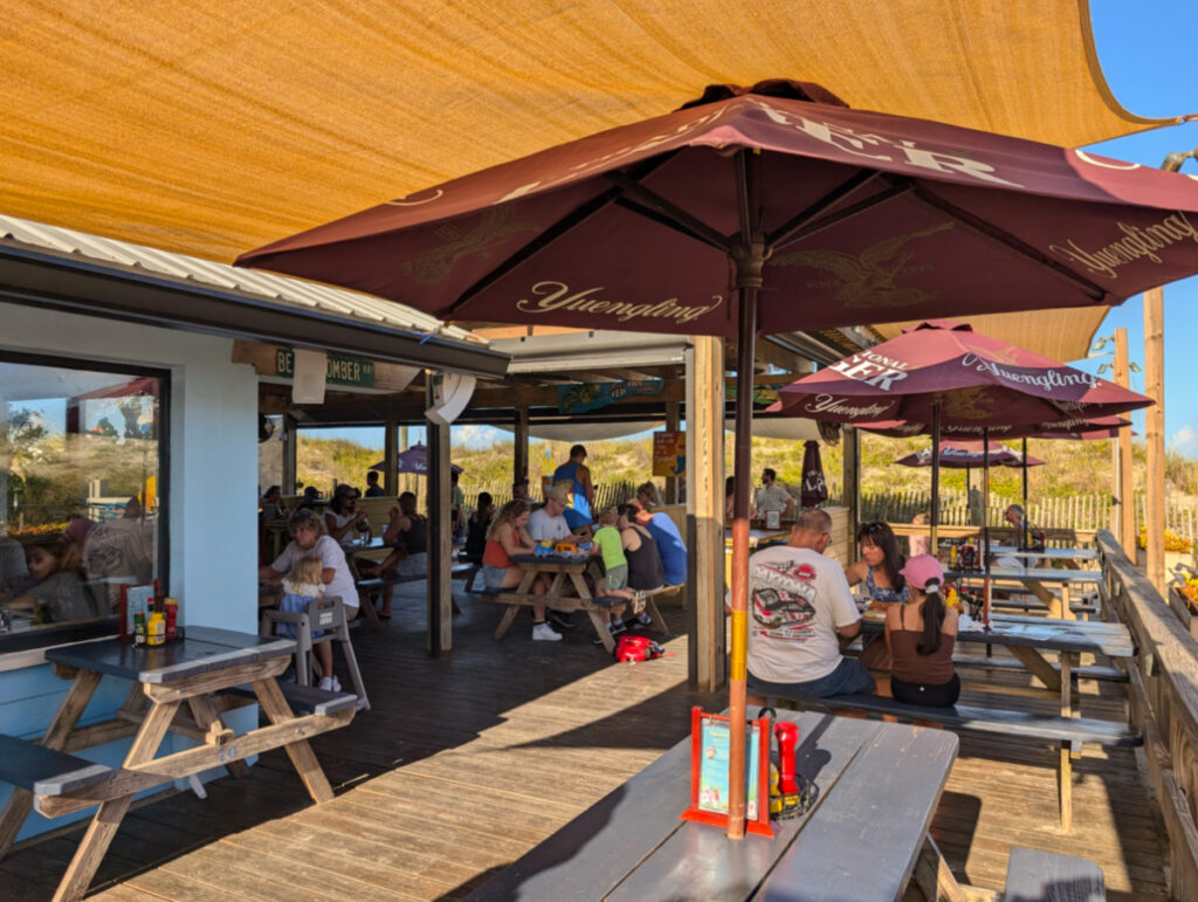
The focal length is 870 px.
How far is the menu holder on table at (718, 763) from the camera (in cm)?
206.8
